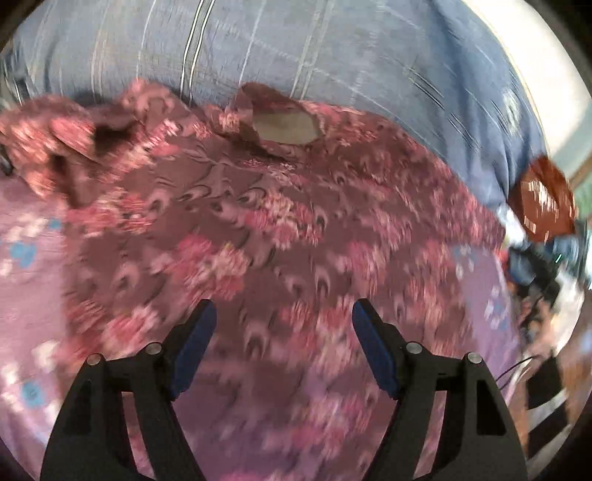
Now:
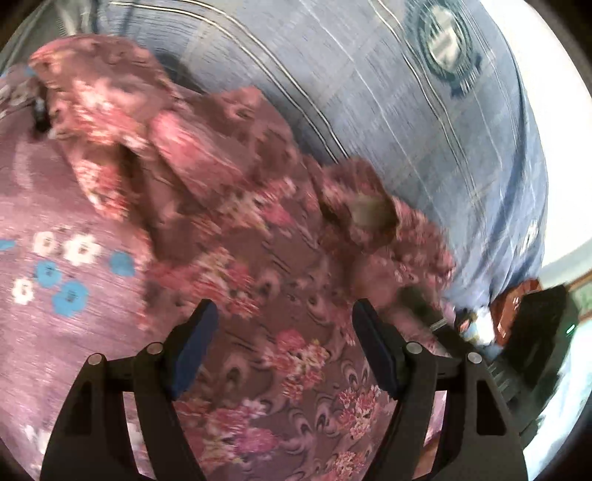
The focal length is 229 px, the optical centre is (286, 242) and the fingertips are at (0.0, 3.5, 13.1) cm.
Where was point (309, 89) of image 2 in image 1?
[179, 55]
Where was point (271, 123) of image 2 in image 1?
[149, 93]
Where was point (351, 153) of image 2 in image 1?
[241, 84]
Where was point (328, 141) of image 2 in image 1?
[218, 87]
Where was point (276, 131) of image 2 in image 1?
[154, 96]
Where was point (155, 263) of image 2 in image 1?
[69, 208]
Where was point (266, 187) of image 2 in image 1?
[151, 135]
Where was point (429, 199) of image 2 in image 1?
[352, 90]
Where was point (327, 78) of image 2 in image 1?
[189, 39]
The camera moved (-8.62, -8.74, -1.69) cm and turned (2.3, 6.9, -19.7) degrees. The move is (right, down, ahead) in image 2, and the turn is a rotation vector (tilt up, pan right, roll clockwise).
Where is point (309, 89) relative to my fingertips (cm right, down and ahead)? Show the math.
In image 1: (179, 55)
Lens distortion: too large to triangulate
Depth by eye ≈ 18.9 cm
Right of the camera ≈ 2.3 cm
Down from the camera ≈ -15.2 cm
Offset = (right, down, depth) − fingertips = (2.3, -15.2, 18.9) − (0.0, 3.5, 13.1) = (2.3, -18.7, 5.8) cm
Is that point where the fingertips would close? no
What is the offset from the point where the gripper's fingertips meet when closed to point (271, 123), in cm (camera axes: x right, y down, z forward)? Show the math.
In image 1: (149, 93)
Lens distortion: too large to triangulate
Depth by eye ≈ 17.9 cm
Right of the camera ≈ -1.3 cm
Down from the camera ≈ -10.3 cm
Offset = (right, down, depth) − fingertips = (-1.3, -10.3, 17.9) − (0.0, 3.5, 13.1) = (-1.3, -13.8, 4.8) cm
Is that point where the fingertips would close? no
